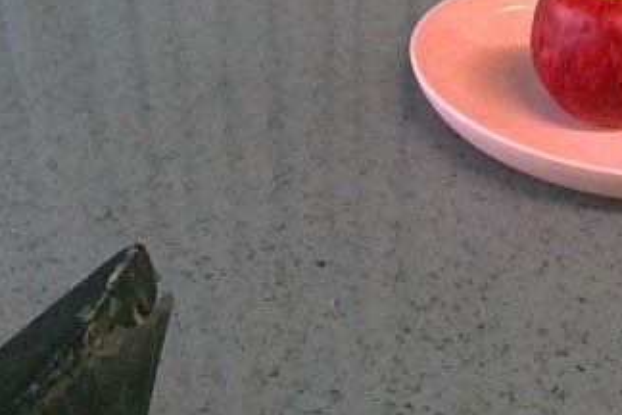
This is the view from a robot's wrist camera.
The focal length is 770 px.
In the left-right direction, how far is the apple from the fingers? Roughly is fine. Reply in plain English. Maybe 80 millimeters to the right.
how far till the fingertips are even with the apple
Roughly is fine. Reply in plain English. 204 millimeters along the approach axis.
